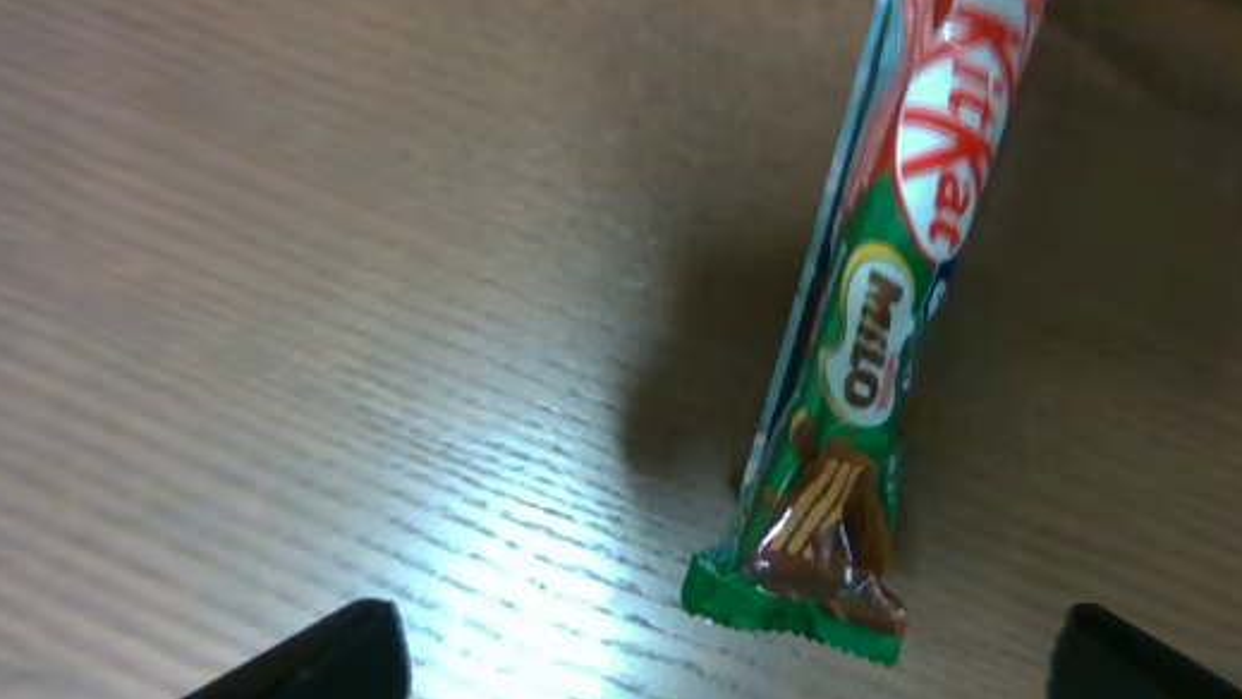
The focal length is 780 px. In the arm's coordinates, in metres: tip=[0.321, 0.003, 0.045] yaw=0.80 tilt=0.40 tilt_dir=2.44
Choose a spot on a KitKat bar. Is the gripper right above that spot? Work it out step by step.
KitKat bar: pixel (793, 573)
Where the gripper would land: (721, 563)
Gap right in the picture ≈ 0.011 m
Gap up in the picture ≈ 0.000 m
Picture right, in the arm's axes = (cos(yaw), sin(yaw)) = (cos(0.80), sin(0.80)) = (0.697, 0.717)
Picture up, in the arm's axes = (-sin(yaw), cos(yaw)) = (-0.717, 0.697)
Move = gap right * picture right + gap up * picture up = 0.011 * (0.697, 0.717) + 0.000 * (-0.717, 0.697) = (0.008, 0.008) m
New position = tip + move = (0.321, 0.003) + (0.008, 0.008) = (0.329, 0.011) m
Distance to move = sqrt(0.008^2 + 0.008^2) = 0.011 m
Lined up (within 0.02 m)? 0.011 < 0.02, so yes
